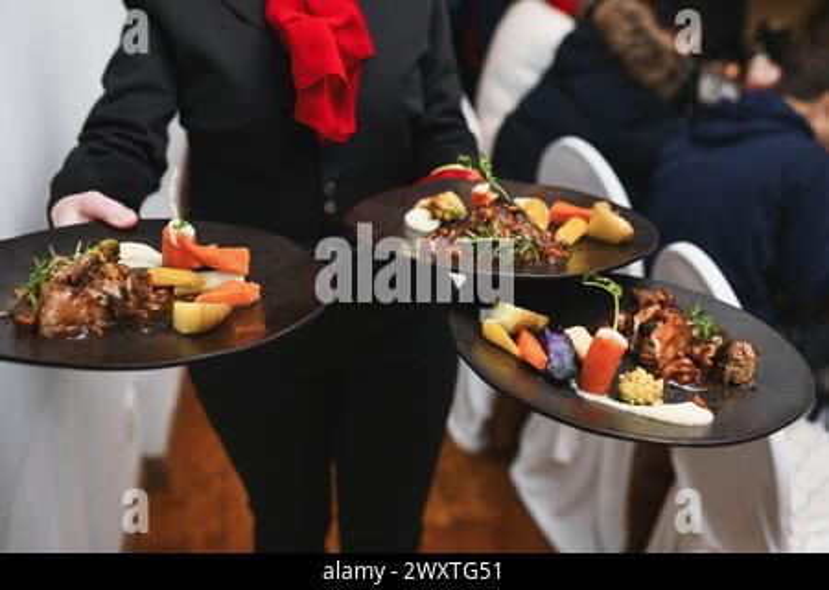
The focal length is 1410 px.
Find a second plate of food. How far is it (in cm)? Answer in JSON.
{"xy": [638, 364], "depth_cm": 122.6}
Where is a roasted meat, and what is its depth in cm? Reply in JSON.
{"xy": [94, 297], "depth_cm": 114.2}
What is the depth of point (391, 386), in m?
1.50
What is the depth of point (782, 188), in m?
1.75
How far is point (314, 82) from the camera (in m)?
1.32
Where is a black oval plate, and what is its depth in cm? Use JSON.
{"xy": [586, 415], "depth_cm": 111.1}
